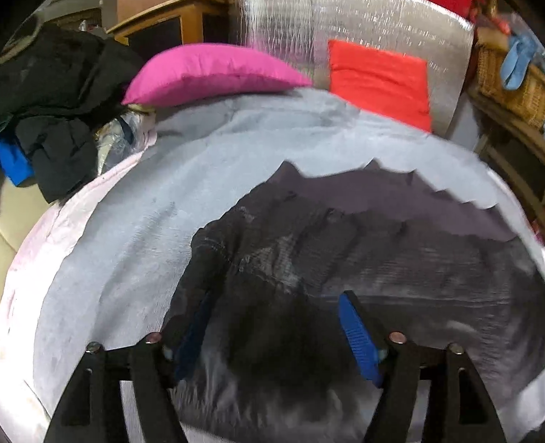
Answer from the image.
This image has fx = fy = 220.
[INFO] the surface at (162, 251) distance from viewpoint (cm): 24.8
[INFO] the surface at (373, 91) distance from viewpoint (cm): 58.3
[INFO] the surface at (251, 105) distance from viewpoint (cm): 44.7
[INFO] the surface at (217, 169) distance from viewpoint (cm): 36.1
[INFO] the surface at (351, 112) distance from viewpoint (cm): 52.3
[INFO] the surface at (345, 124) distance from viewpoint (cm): 49.4
